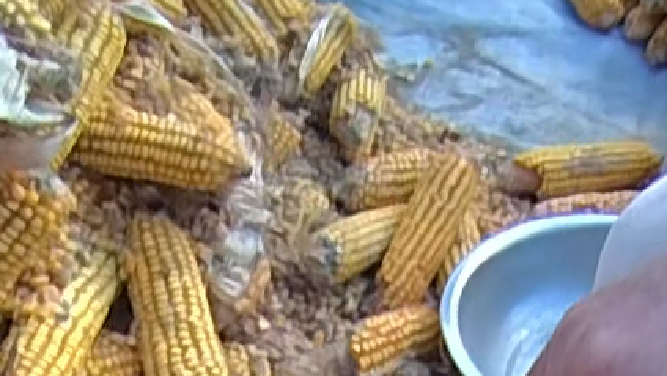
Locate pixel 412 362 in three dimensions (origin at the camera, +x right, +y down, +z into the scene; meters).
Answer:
(0.062, 0.137, 0.704)

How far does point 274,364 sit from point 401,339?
0.338 ft

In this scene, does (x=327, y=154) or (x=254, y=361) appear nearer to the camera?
(x=254, y=361)

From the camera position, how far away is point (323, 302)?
0.78 meters

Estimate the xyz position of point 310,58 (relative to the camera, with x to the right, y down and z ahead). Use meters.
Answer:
(-0.023, -0.127, 0.893)

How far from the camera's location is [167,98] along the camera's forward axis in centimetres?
68.5

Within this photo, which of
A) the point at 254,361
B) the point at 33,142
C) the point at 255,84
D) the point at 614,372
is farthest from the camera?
the point at 255,84

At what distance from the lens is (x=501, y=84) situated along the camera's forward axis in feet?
3.88

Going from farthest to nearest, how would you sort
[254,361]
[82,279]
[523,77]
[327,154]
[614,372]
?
[523,77] → [327,154] → [254,361] → [82,279] → [614,372]

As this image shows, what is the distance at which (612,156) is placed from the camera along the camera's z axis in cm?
95.8

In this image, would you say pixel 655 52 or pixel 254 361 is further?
pixel 655 52

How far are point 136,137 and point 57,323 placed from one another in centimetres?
14.1

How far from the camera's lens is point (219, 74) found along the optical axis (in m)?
0.77

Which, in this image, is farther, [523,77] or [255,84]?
[523,77]

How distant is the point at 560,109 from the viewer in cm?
115.0

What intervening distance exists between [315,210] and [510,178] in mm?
232

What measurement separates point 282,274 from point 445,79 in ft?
1.65

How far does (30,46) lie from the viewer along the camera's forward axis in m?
0.46

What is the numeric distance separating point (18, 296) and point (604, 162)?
0.64 metres

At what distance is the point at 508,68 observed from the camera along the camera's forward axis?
3.966 feet

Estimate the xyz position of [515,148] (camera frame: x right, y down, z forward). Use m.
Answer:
(0.208, -0.045, 1.048)

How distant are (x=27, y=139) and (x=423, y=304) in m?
0.42

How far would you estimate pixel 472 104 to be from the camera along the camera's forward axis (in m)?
1.14
